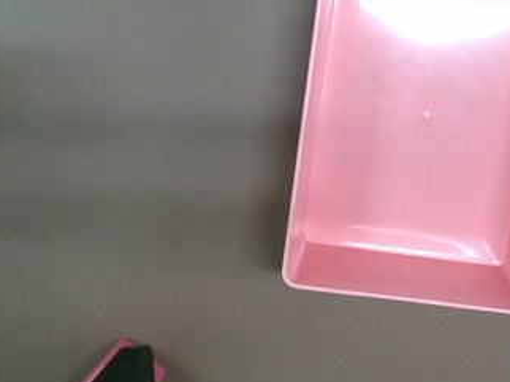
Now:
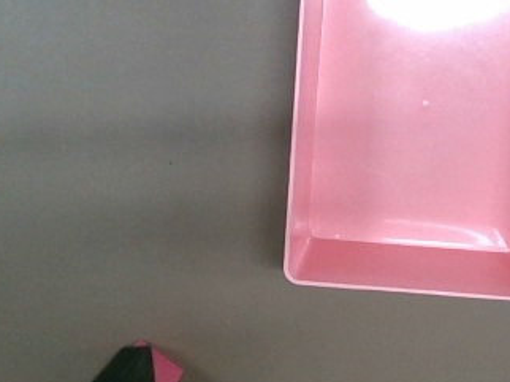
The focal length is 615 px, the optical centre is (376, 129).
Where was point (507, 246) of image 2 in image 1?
[498, 259]
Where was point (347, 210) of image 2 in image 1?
[343, 216]
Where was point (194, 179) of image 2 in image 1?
[191, 178]
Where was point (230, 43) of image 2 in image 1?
[237, 43]
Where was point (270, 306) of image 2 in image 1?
[259, 309]
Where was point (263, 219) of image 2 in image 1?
[259, 221]
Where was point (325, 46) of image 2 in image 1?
[332, 53]
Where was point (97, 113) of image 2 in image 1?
[96, 105]
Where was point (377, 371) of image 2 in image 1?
[363, 378]
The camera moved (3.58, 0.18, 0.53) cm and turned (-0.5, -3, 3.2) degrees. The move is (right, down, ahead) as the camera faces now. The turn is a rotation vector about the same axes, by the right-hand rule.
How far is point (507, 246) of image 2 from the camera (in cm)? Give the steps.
In image 1: (498, 259)
Lens distortion: small
Corrected for the turn = (498, 259) rotated by (0.5, 3, -3.2) degrees = (539, 247)
Parallax in x = 539 - 507 = 32 px
Pixels from centre = 539 - 376 = 163 px
Depth = (focal length * move right - pixels from centre * move ahead) / parallax = (615 * 3.58 - 163 * 0.53) / 32 = (2201.7 - 86.39) / 32 = 2115.31 / 32 = 66.1 cm
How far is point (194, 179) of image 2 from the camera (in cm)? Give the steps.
In image 1: (191, 178)
Lens distortion: small
Corrected for the turn = (191, 178) rotated by (0.5, 3, -3.2) degrees = (229, 181)
Parallax in x = 229 - 194 = 35 px
Pixels from centre = 229 - 376 = -147 px
Depth = (focal length * move right - pixels from centre * move ahead) / parallax = (615 * 3.58 - (-147) * 0.53) / 35 = (2201.7 - (-77.91)) / 35 = 2279.61 / 35 = 65.1 cm
